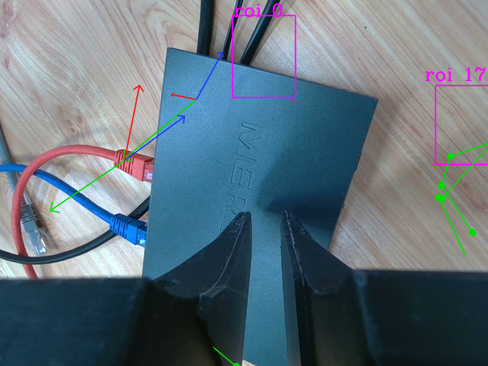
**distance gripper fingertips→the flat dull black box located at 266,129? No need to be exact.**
4 centimeters

